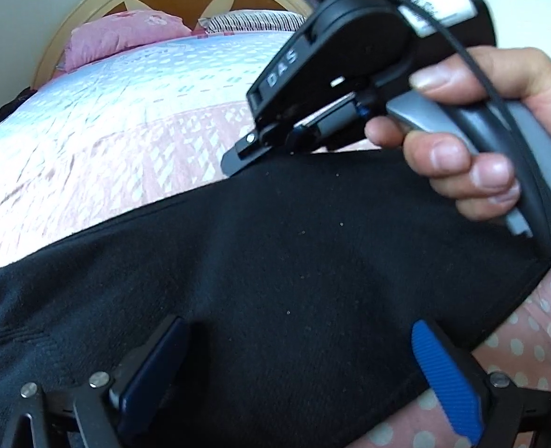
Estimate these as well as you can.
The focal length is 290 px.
As far as I can tell, the surface at 392,267 is five inches from the camera.
Of the surface at 173,297 and the surface at 218,95, the camera is farther from the surface at 218,95.
The range from the camera to the surface at 133,57 is thirty-one inches.
The photo places the surface at 246,211 at a depth of six inches.
The camera depth at the surface at 88,88 is twenty inches.
